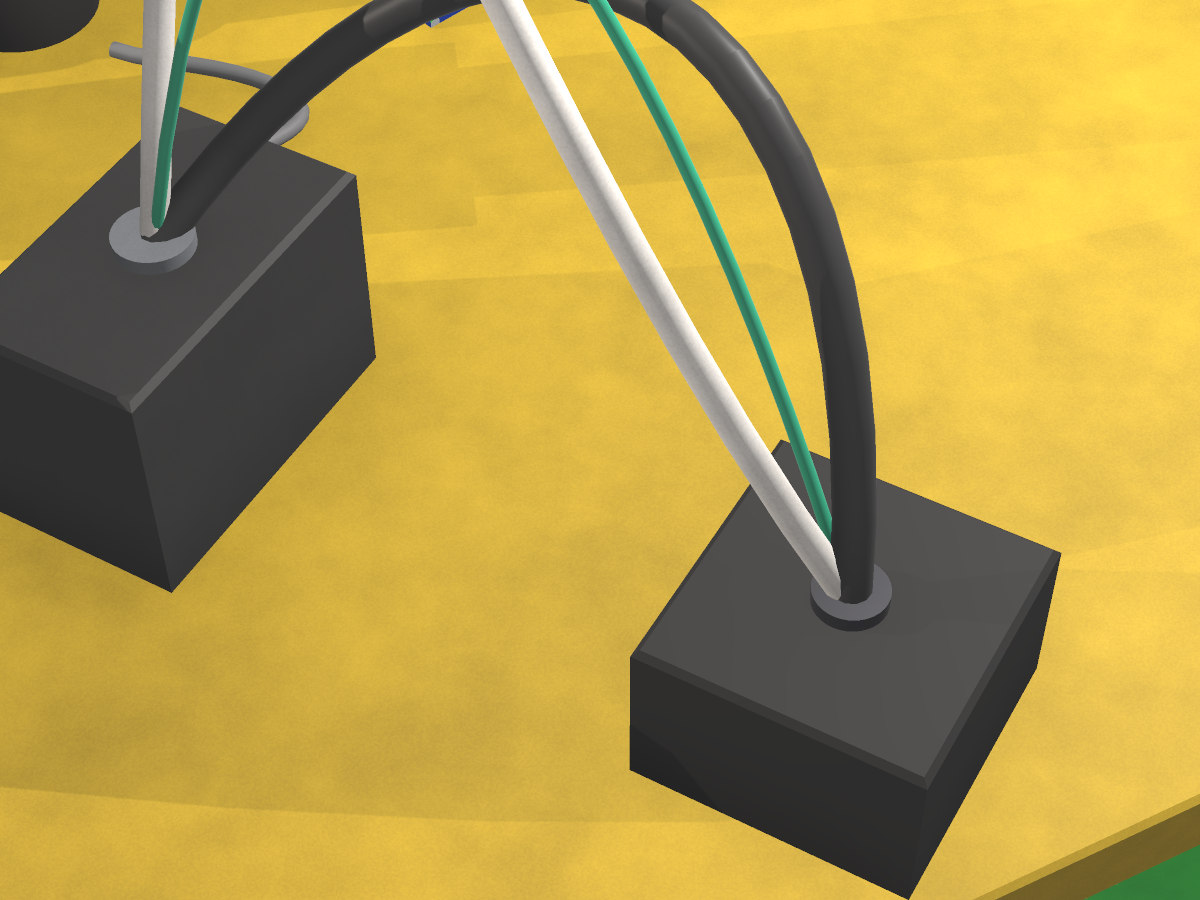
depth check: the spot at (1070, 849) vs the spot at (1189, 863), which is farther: the spot at (1189, 863)
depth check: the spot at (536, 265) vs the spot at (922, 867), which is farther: the spot at (536, 265)
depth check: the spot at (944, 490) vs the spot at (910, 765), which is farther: the spot at (944, 490)
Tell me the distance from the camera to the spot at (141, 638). 74.8 cm
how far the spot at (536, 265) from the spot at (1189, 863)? 73.4 cm
